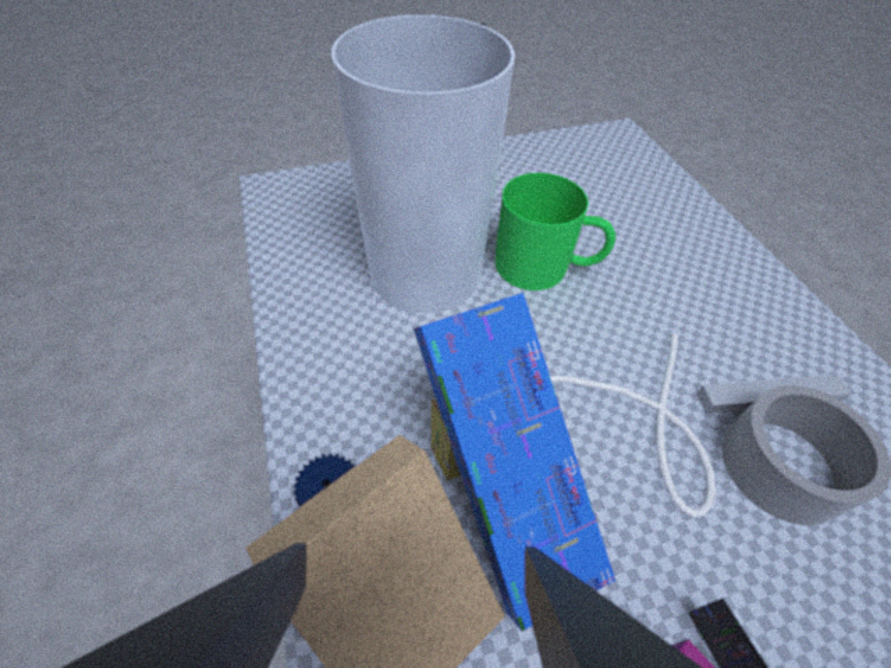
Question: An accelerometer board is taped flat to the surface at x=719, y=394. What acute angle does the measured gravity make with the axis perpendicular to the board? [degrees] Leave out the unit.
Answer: 0

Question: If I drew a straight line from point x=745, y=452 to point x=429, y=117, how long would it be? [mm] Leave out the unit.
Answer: 332

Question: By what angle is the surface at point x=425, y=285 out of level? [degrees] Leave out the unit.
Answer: 88

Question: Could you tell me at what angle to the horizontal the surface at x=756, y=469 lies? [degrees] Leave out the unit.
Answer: 90

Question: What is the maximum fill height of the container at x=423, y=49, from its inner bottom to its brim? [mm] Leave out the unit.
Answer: 216

